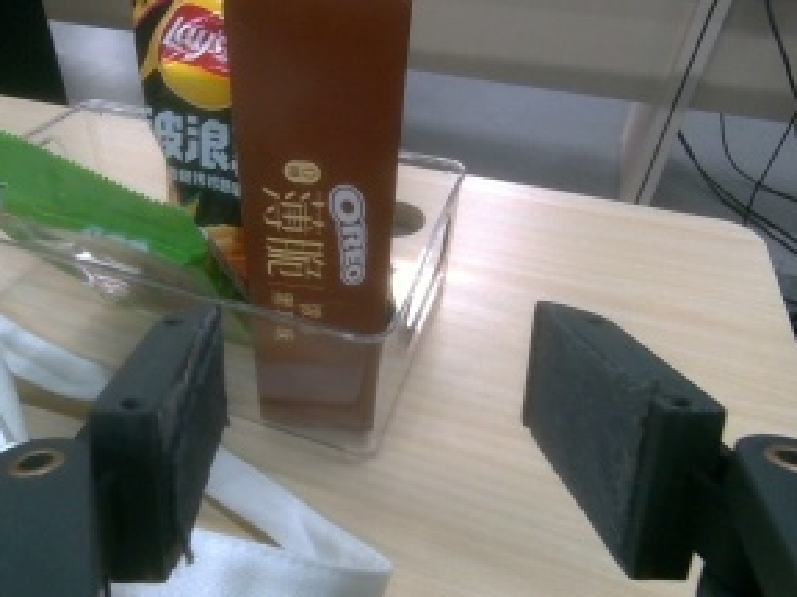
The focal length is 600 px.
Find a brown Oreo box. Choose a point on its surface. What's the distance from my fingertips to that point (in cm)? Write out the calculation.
Where the fingertips would meet: pixel (371, 343), depth ≈ 11.2 cm
Brown Oreo box: pixel (316, 26), depth ≈ 16.6 cm
Forward = object depth - fingertip depth = 16.6 - 11.2 = 5.4 cm
Right of the fingertips ≈ -1.1 cm
Down from the fingertips ≈ -8.5 cm
Straight-line distance = √(forward² + right² + down²) = √(5.4² + (-1.1)² + (-8.5)²) = 10.1 cm
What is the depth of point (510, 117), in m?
2.116
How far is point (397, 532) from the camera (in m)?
0.250
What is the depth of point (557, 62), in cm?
141.9
